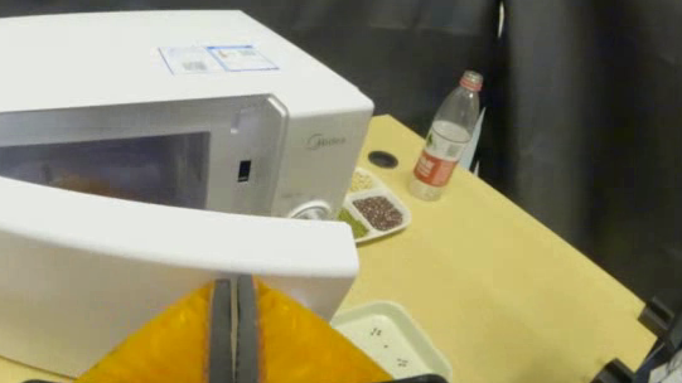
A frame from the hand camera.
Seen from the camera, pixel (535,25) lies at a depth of 32.5 in.
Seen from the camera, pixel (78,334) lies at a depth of 6.9 in.
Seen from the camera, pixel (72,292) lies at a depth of 5.8 in.
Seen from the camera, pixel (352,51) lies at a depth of 32.0 in.
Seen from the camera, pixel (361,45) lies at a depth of 32.2 in.
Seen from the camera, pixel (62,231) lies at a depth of 5.0 in.
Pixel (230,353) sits 3.9 in from the camera.
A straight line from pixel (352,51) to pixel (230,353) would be 32.0 in long.
